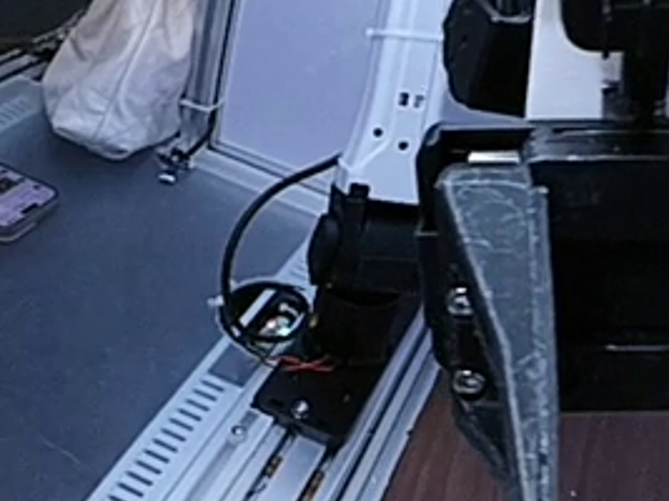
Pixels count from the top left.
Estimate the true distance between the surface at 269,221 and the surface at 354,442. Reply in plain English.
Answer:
The distance is about 0.266 m.
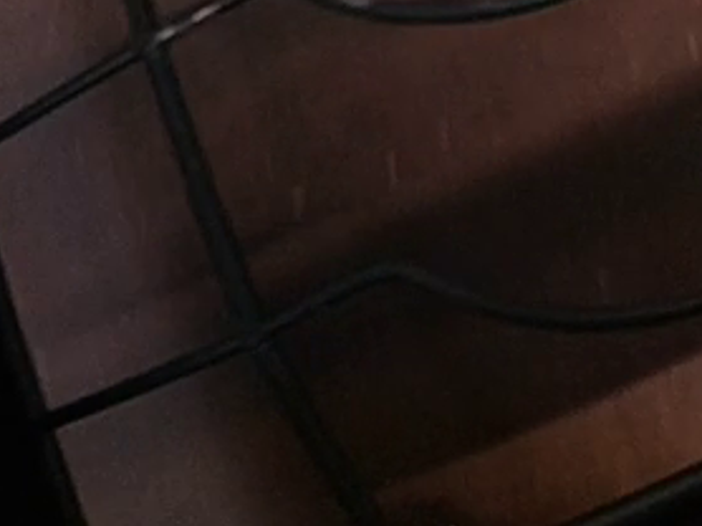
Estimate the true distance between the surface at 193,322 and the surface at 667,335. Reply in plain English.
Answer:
The distance is about 0.063 m.
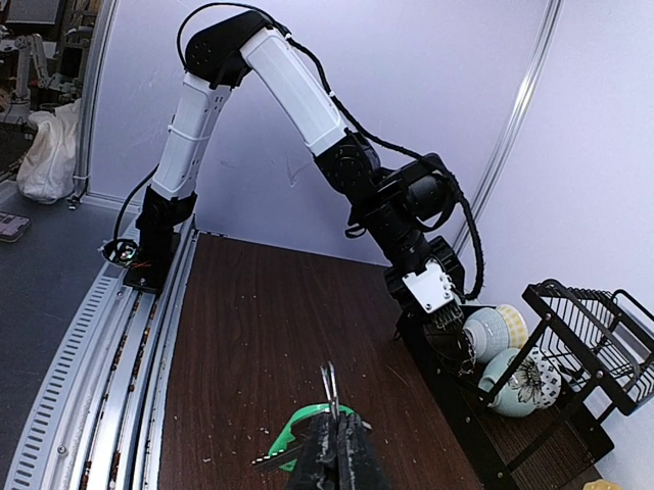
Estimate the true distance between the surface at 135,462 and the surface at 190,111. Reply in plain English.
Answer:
The distance is about 0.446 m.
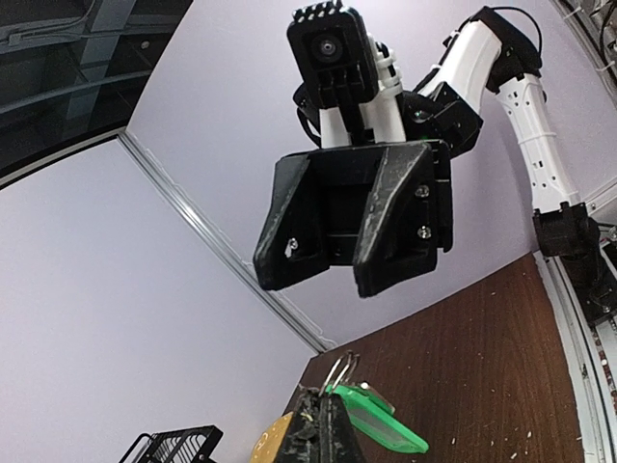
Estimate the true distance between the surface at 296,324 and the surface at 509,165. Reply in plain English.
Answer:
The distance is about 0.740 m.
